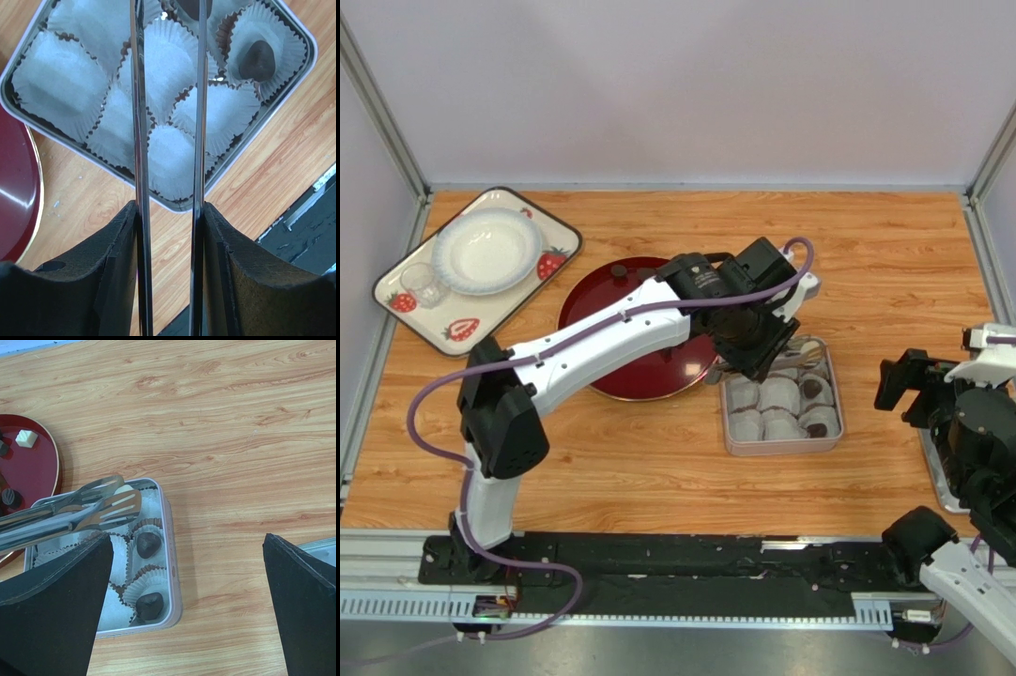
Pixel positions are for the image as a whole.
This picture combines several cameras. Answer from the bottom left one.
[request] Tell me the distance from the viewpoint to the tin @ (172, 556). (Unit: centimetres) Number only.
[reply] 37.4
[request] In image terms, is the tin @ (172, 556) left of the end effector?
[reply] Yes
